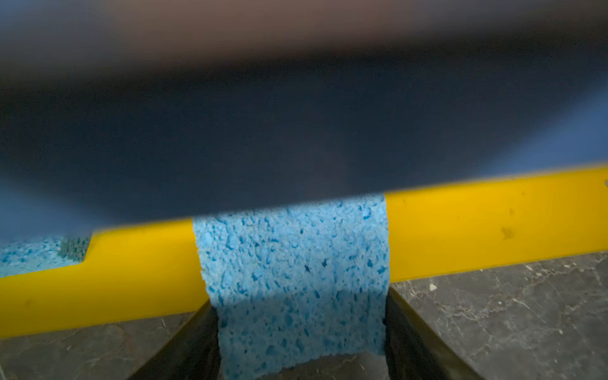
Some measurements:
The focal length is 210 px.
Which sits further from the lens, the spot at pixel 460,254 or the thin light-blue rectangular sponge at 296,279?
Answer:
The spot at pixel 460,254
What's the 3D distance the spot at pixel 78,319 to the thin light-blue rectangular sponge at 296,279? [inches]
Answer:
Roughly 5.4 inches
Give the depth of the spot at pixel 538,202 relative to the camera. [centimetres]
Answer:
Roughly 14.2 centimetres
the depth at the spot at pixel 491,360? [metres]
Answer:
Roughly 0.113 metres
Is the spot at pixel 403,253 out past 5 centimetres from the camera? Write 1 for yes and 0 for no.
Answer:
1
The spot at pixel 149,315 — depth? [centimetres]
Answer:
Roughly 12.1 centimetres
